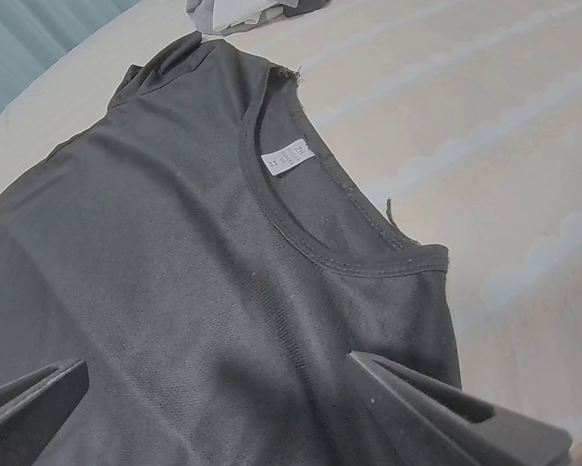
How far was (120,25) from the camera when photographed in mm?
658

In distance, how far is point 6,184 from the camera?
0.34 meters

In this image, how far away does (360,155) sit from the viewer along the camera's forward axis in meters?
0.18

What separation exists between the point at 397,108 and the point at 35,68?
1912mm

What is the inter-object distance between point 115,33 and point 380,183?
0.92 meters

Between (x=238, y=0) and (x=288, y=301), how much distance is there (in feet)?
1.16

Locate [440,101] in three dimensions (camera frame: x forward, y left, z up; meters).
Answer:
(0.183, -0.108, 0.087)

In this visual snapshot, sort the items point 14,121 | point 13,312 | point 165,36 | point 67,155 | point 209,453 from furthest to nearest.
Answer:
point 14,121 → point 165,36 → point 67,155 → point 13,312 → point 209,453

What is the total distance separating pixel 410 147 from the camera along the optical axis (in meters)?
0.17

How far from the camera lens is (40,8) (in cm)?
79.6

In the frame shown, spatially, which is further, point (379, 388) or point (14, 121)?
point (14, 121)

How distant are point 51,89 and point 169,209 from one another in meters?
0.81

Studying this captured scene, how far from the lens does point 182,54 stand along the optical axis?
302 millimetres

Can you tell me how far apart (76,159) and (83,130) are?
0.06 metres

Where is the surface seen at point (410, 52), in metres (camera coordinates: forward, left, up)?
(0.215, -0.108, 0.146)

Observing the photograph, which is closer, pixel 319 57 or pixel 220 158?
pixel 220 158

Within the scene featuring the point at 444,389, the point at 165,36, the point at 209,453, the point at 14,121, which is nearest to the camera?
the point at 444,389

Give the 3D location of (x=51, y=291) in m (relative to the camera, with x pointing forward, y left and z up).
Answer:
(0.179, 0.196, -0.053)

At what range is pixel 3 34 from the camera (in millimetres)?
780

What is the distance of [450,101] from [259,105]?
0.14 metres

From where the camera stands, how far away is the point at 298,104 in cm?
21.3

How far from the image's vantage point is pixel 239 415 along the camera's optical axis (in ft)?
0.39

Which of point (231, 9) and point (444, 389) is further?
point (231, 9)
